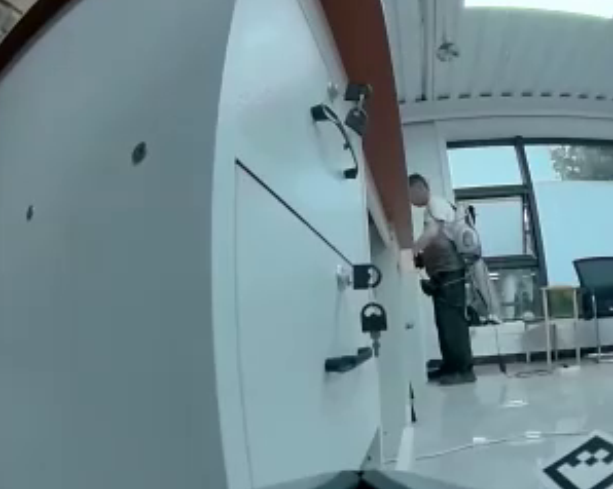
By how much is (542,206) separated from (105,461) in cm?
389.4

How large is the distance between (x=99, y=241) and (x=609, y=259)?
351.4 centimetres

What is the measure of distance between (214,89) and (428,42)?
321.7cm

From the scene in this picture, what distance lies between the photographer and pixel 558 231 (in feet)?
9.107

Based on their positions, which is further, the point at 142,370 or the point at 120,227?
the point at 120,227

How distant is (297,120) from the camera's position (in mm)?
199

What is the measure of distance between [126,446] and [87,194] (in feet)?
0.344

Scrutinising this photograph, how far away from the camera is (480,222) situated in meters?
3.128

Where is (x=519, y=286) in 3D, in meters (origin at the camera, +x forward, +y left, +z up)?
(2.771, -2.197, -0.354)

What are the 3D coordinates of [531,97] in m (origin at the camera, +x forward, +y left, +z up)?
(2.924, -2.402, 1.780)

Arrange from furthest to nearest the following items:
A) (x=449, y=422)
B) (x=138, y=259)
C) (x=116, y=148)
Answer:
(x=449, y=422), (x=116, y=148), (x=138, y=259)

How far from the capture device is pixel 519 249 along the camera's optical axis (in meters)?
2.910

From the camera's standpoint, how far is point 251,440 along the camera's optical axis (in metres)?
0.093

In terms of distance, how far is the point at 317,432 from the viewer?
14.9 cm

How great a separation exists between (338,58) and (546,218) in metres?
3.560

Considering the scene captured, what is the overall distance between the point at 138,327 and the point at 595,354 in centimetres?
345.5

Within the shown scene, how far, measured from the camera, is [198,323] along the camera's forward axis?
9.1 centimetres

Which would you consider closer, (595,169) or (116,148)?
(116,148)

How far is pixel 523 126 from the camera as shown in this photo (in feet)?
10.049

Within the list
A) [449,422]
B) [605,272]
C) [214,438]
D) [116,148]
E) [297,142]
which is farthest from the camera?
[605,272]

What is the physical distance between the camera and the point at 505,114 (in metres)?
2.997

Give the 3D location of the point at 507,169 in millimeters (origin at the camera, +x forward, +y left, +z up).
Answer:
(3161, -2222, 952)

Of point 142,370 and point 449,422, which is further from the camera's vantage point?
point 449,422
